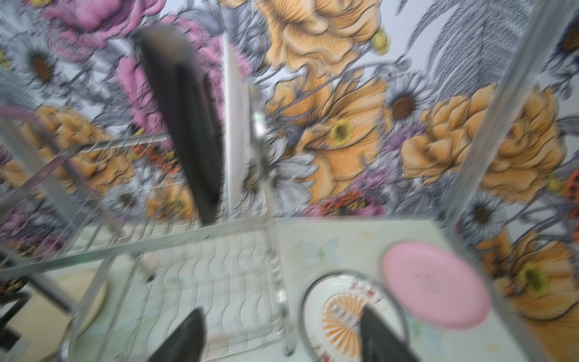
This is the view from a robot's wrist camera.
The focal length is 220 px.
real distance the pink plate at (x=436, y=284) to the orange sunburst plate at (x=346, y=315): 22 cm
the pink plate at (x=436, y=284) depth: 48 cm
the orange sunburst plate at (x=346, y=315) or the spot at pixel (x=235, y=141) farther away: The orange sunburst plate at (x=346, y=315)
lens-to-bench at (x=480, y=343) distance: 40 cm
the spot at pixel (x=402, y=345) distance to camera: 7 cm
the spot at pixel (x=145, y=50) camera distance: 15 cm
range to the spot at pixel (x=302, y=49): 48 cm
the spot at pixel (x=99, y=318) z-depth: 44 cm
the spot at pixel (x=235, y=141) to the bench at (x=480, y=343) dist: 55 cm
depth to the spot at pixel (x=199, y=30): 46 cm
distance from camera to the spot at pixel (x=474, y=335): 41 cm
